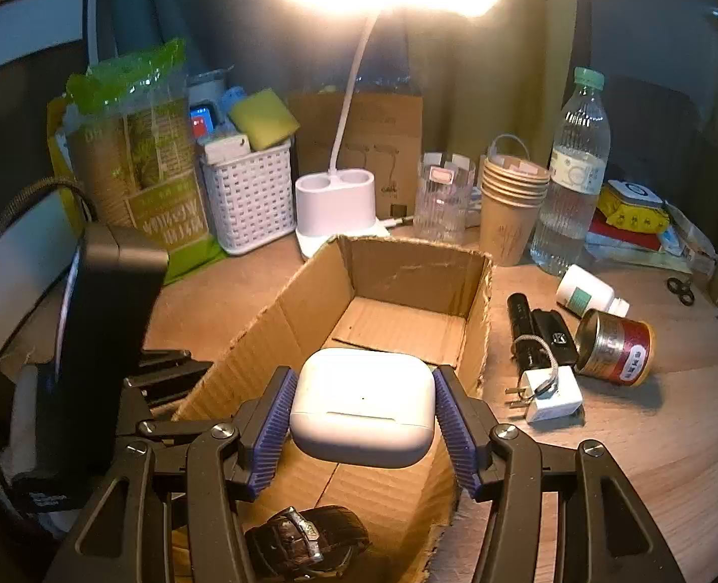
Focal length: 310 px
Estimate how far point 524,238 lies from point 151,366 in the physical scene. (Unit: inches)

13.9 in

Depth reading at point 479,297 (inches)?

8.1 in

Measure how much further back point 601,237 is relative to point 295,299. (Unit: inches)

5.3 in

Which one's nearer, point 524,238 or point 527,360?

point 527,360

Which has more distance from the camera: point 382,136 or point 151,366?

point 382,136

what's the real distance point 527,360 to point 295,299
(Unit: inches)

6.9 in

